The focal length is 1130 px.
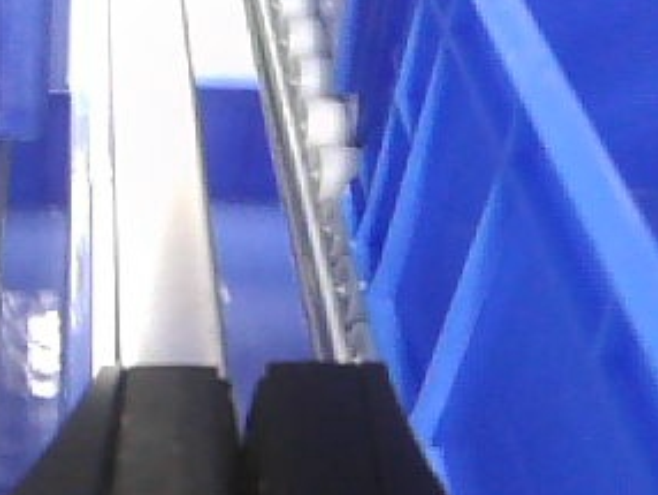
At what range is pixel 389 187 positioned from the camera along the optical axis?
18.52 inches

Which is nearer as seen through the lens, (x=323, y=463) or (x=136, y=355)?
(x=323, y=463)

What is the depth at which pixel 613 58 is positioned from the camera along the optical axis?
20.07 inches

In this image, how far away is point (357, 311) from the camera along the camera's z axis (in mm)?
510

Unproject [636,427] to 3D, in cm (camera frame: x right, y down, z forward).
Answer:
(6.9, 4.0, 27.4)

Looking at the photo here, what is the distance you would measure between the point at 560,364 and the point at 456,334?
2.87 inches

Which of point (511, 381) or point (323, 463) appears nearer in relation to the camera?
point (323, 463)

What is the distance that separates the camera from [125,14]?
60.4 centimetres

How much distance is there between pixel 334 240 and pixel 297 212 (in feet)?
0.121

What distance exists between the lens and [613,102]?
53.0 centimetres

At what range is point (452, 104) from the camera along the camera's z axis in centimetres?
39.0

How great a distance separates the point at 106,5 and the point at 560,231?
374 millimetres

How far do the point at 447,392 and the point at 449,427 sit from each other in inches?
0.61

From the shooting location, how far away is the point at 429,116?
41.3 cm

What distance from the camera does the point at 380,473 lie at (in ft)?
0.331

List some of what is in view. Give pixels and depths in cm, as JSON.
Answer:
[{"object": "pale rail", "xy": [157, 166], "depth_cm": 52.1}]

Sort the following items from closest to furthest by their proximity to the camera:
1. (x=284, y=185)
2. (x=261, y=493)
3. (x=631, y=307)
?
(x=261, y=493)
(x=631, y=307)
(x=284, y=185)

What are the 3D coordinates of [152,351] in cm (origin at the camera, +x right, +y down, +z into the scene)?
(-6.7, 4.0, 44.3)
